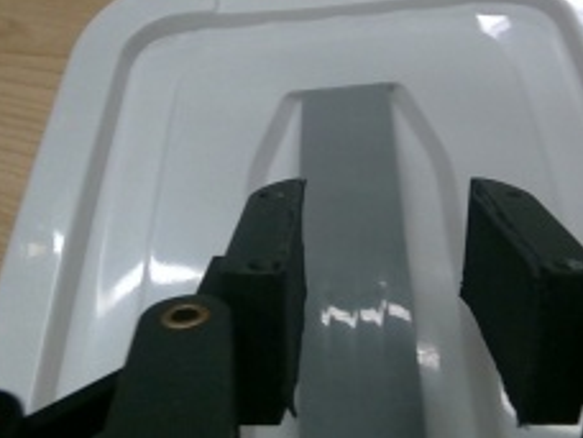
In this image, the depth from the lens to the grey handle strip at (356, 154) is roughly 13.8 cm.
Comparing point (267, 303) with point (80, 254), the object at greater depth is point (80, 254).
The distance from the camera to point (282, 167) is 14.4 cm.
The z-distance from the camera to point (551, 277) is 6.6 cm.
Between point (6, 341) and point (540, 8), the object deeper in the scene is point (540, 8).
